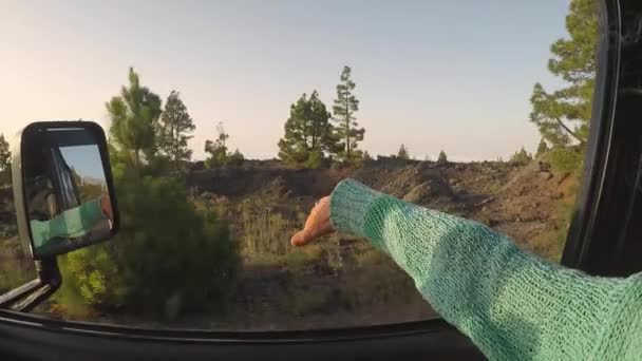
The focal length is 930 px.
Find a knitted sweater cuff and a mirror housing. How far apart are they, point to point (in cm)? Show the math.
Knitted sweater cuff: pixel (352, 207), depth: about 154.4 cm
Mirror housing: pixel (62, 187), depth: about 181.1 cm
Difference in the image plane: about 55.6 cm
Depth difference = 181.1 - 154.4 = 26.7 cm
Distance = sqrt(difference in the image plane^2 + depth difference^2) = sqrt(55.6^2 + 26.7^2) = 61.7 cm
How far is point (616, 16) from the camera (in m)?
1.815
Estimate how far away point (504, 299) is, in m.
1.349
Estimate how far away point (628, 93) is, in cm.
184.4
